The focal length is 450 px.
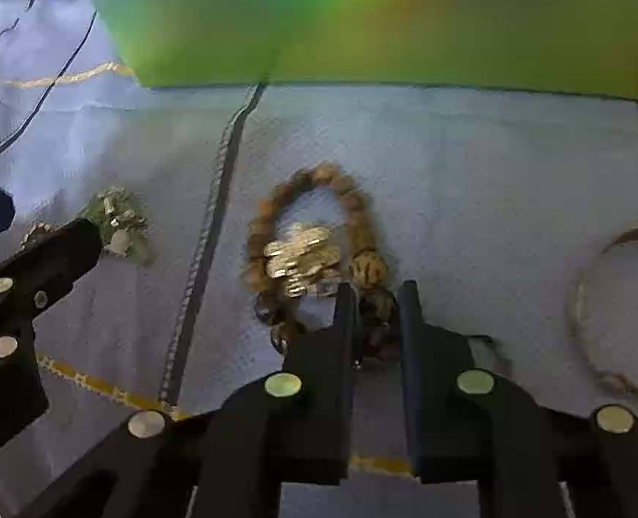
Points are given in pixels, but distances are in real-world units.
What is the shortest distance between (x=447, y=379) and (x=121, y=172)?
166mm

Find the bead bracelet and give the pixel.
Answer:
(310, 255)

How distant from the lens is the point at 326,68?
0.569 ft

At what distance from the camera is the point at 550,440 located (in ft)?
0.204

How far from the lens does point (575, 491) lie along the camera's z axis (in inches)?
2.57

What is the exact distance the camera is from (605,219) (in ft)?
0.424

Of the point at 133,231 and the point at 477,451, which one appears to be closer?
the point at 477,451

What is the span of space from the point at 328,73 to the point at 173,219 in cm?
8.7

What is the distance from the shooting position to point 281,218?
160mm

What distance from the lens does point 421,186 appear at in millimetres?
152

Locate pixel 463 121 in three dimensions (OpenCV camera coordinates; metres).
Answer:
(0.054, -0.051, 0.159)

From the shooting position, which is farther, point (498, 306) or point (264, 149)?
point (264, 149)

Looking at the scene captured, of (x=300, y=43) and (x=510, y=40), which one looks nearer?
(x=510, y=40)

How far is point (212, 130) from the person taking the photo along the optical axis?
0.609 feet

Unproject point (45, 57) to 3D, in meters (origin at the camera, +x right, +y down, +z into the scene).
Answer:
(-0.214, -0.139, 0.273)

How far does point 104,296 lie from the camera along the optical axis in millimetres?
164

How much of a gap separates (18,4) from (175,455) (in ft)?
1.652

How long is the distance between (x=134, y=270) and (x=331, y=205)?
0.080 m
